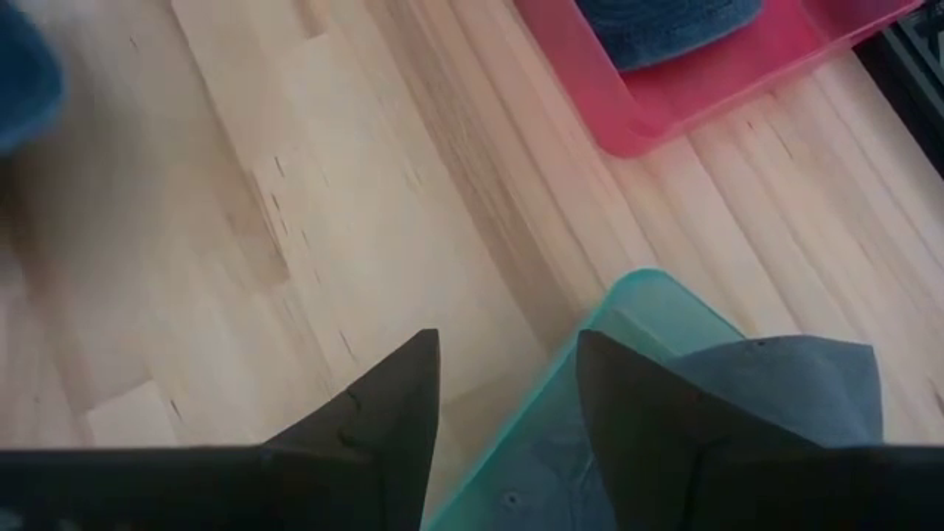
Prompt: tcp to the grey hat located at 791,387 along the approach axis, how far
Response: 0.047 m

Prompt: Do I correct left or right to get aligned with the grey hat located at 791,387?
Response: right

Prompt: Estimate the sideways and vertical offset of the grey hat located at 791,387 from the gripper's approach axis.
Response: right: 0.103 m, down: 0.043 m

